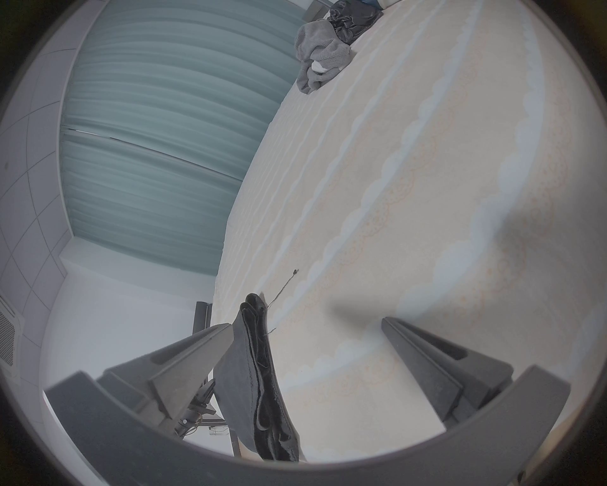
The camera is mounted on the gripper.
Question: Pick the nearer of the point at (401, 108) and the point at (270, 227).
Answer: the point at (401, 108)

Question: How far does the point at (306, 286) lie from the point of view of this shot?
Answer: 15.7 centimeters

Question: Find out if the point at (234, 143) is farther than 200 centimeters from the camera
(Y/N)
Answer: N

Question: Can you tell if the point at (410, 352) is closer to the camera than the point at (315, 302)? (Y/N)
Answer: Y

